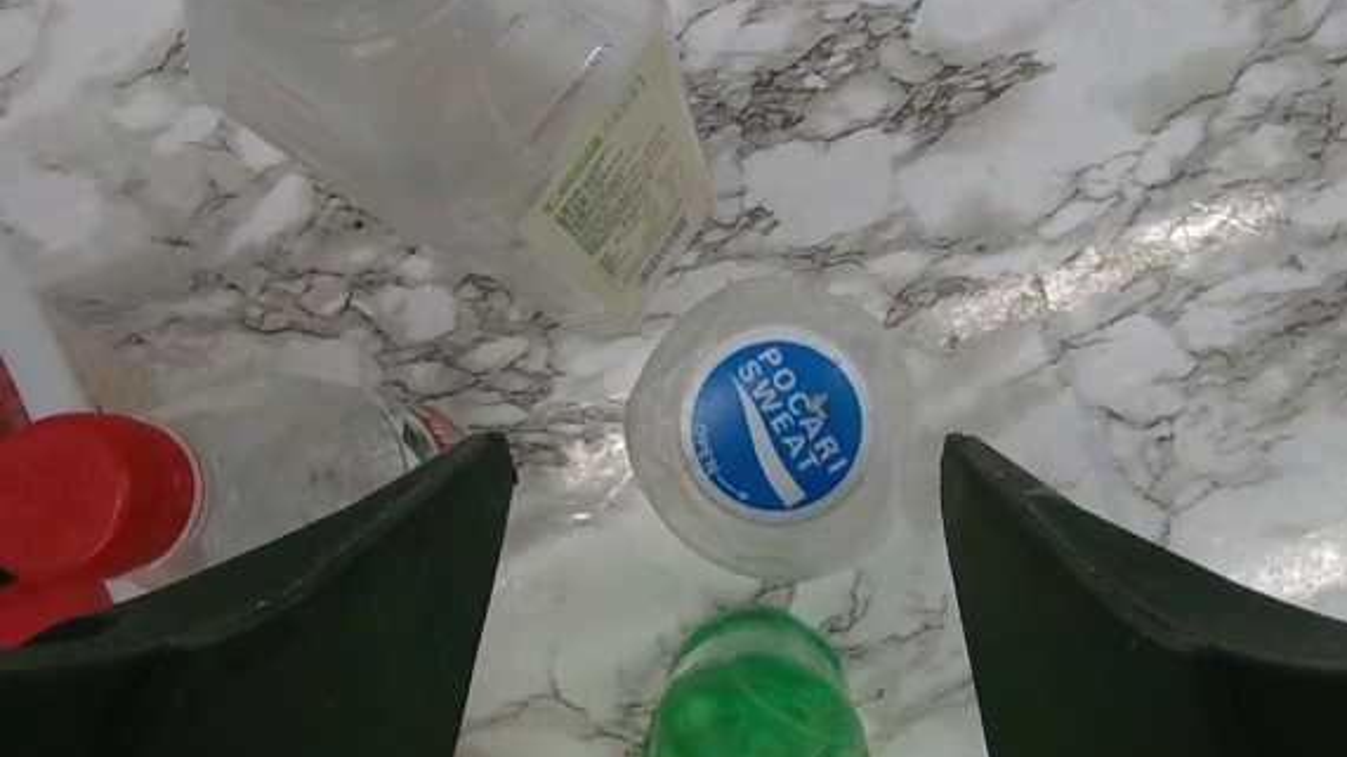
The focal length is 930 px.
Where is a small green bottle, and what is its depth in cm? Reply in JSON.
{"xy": [758, 755], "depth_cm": 20.3}
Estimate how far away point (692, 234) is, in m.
0.343
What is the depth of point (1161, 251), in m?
0.346
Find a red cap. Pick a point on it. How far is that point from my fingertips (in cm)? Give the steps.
Where the fingertips would meet: at (721, 458), depth ≈ 14.9 cm
Red cap: at (97, 484), depth ≈ 16.6 cm
Forward = object depth − fingertip depth = 16.6 − 14.9 = 1.7 cm
Right of the fingertips ≈ -11.4 cm
Down from the fingertips ≈ 0.7 cm
Total distance = √(forward² + right² + down²) = √(1.7² + (-11.4)² + 0.7²) = 11.5 cm
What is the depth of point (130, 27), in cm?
36.3
